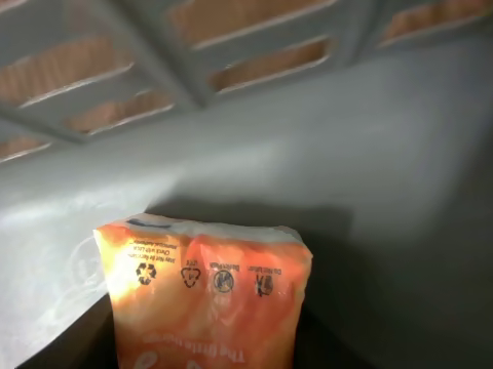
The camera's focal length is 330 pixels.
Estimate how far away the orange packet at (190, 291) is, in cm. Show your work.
True size ≈ 3.9 cm
Endpoints: (109, 291), (304, 291)
Size in the image = 304 - 109 = 195 px
Distance from the camera = focal length × true size / size in the image = 330 × 3.9 / 195 = 6.6 cm
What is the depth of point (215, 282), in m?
0.066
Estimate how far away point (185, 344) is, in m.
0.066
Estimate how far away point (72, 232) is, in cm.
11.1
